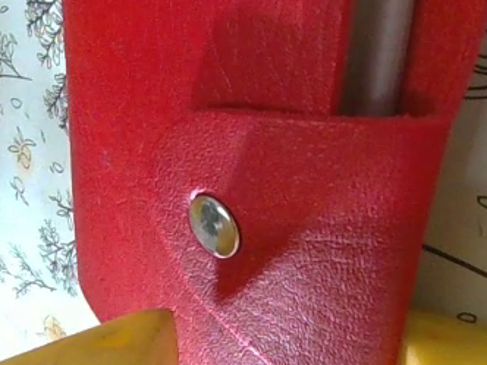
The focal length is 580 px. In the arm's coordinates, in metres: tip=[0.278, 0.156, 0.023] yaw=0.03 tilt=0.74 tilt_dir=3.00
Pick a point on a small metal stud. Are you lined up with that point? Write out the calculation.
Small metal stud: at (214, 227)
Going straight down, the gripper lands at: (277, 335)
Gap right in the image: about -0.002 m
Gap up in the image: about 0.023 m
Image right, in the arm's axes = (cos(yaw), sin(yaw)) = (cos(0.03), sin(0.03)) = (1.000, 0.030)
Image up, in the arm's axes = (-sin(yaw), cos(yaw)) = (-0.030, 1.000)
Move = gap right * image right + gap up * image up = -0.002 * (1.000, 0.030) + 0.023 * (-0.030, 1.000) = (-0.003, 0.023) m
Target = tip + move = (0.278, 0.156) + (-0.003, 0.023) = (0.275, 0.179) m
Length of the move = sqrt((-0.003)^2 + 0.023^2) = 0.023 m
Lined up (within 0.02 m)? 0.023 >= 0.02, so no
